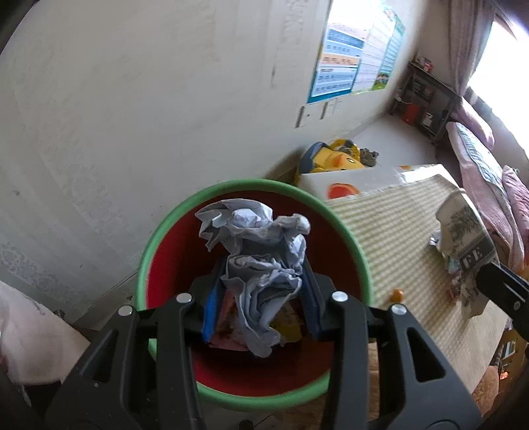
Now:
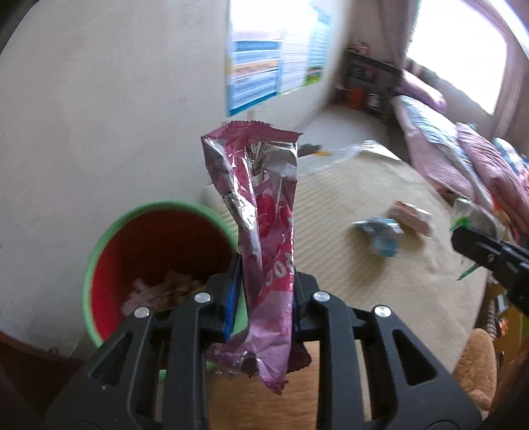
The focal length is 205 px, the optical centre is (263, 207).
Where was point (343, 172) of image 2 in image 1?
[425, 192]
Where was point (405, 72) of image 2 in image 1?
[463, 99]
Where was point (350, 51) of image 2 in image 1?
[415, 66]
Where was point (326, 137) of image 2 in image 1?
[379, 145]
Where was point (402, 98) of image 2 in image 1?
[457, 126]
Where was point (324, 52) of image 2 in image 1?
[393, 61]
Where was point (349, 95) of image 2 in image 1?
[405, 109]
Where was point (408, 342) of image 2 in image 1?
on the gripper
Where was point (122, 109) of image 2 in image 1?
[212, 63]
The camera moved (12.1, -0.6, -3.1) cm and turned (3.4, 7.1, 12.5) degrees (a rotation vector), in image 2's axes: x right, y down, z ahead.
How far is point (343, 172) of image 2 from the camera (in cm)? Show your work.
In image 1: (425, 192)
Lens distortion: too large to triangulate
Depth by eye ≈ 41.6 cm
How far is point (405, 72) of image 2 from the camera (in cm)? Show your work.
In image 1: (463, 99)
Lens distortion: too large to triangulate
Depth by eye ≈ 144.7 cm
